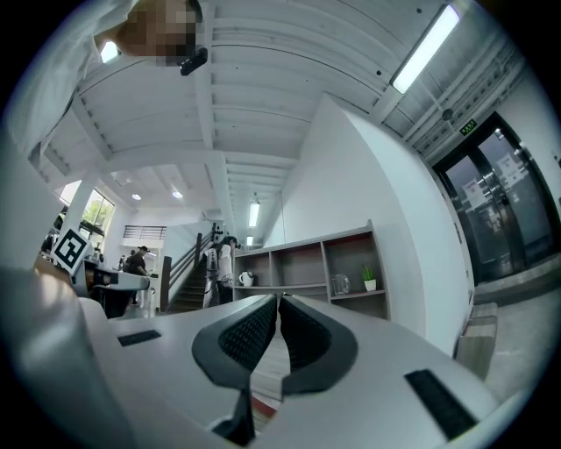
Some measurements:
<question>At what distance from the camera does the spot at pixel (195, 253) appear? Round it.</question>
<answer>416cm</answer>
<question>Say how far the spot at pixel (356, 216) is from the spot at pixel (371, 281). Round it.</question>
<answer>46cm</answer>
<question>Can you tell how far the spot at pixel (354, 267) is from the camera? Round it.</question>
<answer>64cm</answer>
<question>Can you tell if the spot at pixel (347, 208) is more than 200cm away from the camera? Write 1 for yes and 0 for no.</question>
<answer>0</answer>
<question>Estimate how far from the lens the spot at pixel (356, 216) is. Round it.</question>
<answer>82cm</answer>
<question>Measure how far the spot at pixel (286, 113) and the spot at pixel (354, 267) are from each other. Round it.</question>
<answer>179cm</answer>
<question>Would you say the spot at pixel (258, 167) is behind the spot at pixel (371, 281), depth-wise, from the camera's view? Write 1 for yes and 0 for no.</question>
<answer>1</answer>
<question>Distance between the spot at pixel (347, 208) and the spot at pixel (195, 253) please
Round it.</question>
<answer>486cm</answer>
